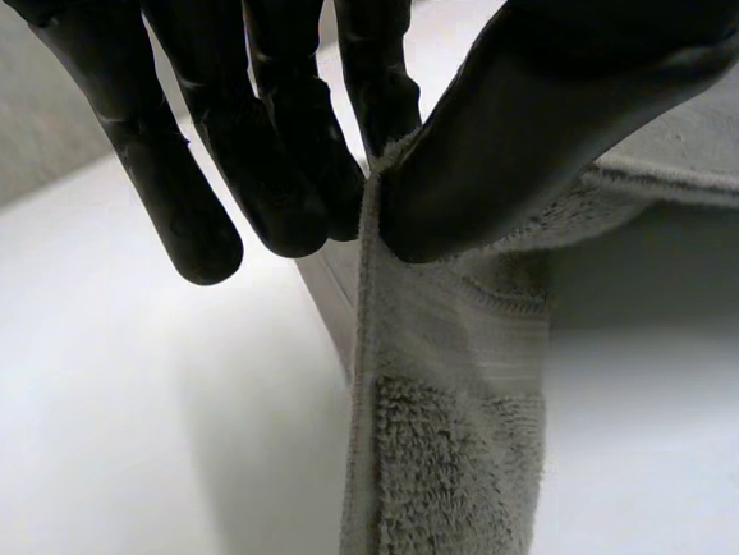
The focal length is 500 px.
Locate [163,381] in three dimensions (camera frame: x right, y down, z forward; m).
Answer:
(-0.118, 0.059, 0.282)

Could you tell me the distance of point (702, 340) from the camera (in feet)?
0.682

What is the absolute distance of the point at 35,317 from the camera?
1.218 ft

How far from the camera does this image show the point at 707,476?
6.89 inches

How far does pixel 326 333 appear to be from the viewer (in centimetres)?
28.3

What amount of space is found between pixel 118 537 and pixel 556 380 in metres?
0.200

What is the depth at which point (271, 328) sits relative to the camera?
297mm

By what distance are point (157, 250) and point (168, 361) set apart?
0.135m

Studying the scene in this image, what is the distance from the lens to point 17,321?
374 millimetres

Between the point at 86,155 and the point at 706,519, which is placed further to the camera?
the point at 86,155

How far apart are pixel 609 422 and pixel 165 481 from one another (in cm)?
19.4

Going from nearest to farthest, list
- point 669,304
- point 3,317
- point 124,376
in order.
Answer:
1. point 669,304
2. point 124,376
3. point 3,317

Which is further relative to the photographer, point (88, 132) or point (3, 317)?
point (88, 132)

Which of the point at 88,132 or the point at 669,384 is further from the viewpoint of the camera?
the point at 88,132

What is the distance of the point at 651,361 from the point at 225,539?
0.189 metres

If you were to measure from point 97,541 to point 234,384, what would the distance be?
3.60 inches

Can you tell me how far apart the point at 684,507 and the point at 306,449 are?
0.146 metres

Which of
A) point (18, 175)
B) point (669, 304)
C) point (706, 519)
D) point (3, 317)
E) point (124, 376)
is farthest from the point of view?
point (18, 175)

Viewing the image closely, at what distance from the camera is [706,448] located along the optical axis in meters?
0.181

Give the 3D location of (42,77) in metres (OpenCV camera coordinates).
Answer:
(-0.374, -0.230, 0.557)

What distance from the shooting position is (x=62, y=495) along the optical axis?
9.42 inches

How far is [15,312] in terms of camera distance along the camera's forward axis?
0.385m

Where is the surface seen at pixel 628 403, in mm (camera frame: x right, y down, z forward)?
(101, 49, 198)
